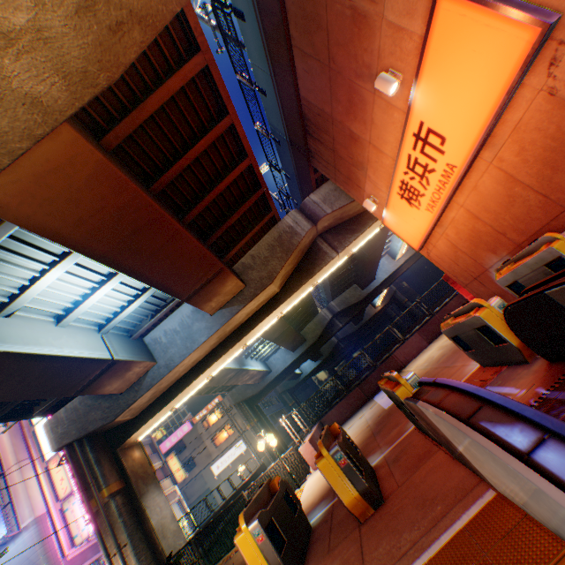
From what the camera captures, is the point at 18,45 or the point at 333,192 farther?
the point at 333,192

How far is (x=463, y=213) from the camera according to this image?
22.7 ft

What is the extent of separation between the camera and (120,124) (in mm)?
6512

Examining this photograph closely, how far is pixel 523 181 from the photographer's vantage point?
17.0 feet

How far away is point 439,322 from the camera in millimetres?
16078

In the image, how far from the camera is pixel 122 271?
26.0 feet

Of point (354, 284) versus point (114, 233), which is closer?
point (114, 233)

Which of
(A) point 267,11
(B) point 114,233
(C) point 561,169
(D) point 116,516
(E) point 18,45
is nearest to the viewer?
(E) point 18,45

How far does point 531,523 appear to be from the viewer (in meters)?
2.21

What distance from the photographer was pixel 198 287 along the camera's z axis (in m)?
11.0

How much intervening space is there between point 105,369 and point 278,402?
55146mm

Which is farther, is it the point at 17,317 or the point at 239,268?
the point at 239,268

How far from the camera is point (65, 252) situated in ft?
26.7

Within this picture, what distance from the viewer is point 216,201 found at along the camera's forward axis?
10625mm

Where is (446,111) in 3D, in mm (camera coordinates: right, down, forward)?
(3021, -3151, 5211)

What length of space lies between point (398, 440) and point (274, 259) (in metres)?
9.05

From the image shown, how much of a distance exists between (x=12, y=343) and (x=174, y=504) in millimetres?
35508

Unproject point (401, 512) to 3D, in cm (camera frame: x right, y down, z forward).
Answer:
(158, 306, 376)

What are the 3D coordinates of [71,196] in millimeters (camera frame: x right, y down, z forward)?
(-4254, -1732, 5684)

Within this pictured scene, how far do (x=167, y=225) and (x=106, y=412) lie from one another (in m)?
10.2

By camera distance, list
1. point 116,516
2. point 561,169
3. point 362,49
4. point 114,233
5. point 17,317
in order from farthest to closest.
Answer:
point 116,516, point 17,317, point 114,233, point 362,49, point 561,169

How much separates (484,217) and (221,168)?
26.3ft

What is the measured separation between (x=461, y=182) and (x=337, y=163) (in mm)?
4809
